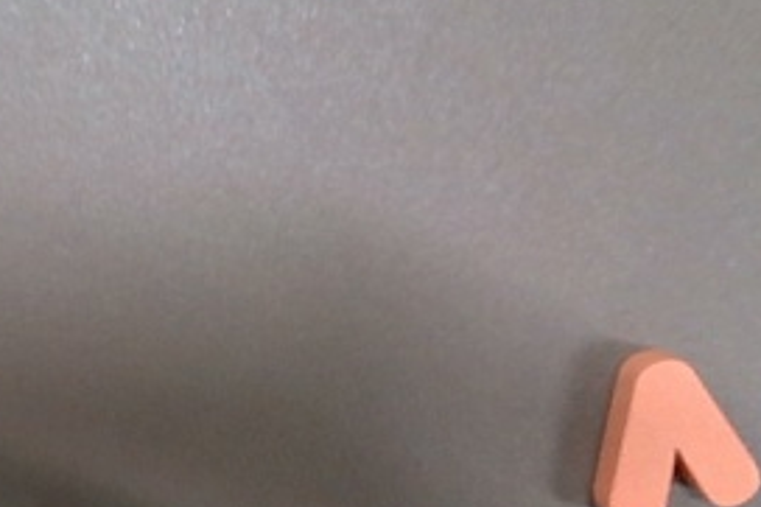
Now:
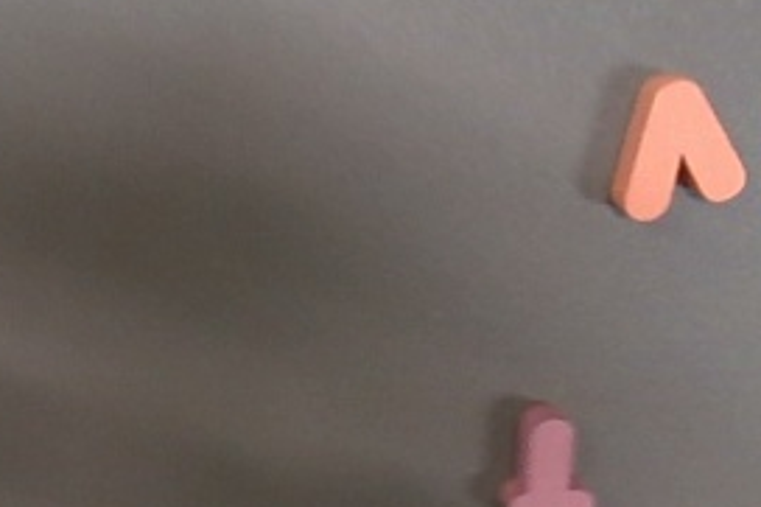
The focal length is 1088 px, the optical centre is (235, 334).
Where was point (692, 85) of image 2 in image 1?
[683, 364]
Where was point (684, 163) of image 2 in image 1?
[680, 459]
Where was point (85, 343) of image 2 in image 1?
out of view
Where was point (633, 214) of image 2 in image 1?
out of view
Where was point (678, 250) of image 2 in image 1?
out of view
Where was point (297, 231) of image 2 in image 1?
out of view
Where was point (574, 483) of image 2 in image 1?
out of view
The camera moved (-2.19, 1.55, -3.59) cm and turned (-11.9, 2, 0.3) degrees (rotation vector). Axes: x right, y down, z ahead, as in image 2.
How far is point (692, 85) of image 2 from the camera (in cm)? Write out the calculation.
Same point in image 1: (683, 364)
Lens distortion: small
Corrected for the turn = (683, 364) rotated by (11.9, -2, -0.3) degrees = (645, 135)
Disparity in y = 135 - 85 = 50 px
Pixels from centre = 135 - 334 = -199 px
Depth = (focal length · move down - pixels from centre · move ahead) / disparity = (1088 · 1.55 - (-199) · (-3.59)) / 50 = (1686.4 - 714.41) / 50 = 971.99 / 50 = 19.4 cm
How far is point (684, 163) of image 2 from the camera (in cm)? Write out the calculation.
Same point in image 1: (680, 459)
Lens distortion: small
Corrected for the turn = (680, 459) rotated by (11.9, -2, -0.3) degrees = (635, 230)
Disparity in y = 230 - 163 = 67 px
Pixels from centre = 230 - 334 = -104 px
Depth = (focal length · move down - pixels from centre · move ahead) / disparity = (1088 · 1.55 - (-104) · (-3.59)) / 67 = (1686.4 - 373.36) / 67 = 1313.04 / 67 = 19.6 cm
